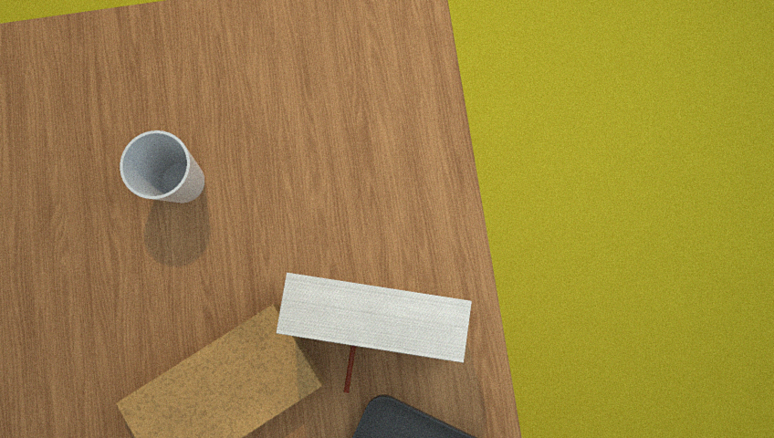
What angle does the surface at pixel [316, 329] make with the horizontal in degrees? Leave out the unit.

0

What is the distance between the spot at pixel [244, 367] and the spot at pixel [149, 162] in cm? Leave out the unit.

26

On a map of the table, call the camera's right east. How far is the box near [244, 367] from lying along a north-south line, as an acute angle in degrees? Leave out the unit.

61

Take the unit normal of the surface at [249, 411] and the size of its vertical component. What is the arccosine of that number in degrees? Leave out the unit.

0

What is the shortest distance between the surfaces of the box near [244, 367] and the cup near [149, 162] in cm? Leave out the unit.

16

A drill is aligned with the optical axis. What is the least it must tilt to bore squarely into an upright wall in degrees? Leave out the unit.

82

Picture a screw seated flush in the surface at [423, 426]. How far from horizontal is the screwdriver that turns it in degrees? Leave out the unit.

90

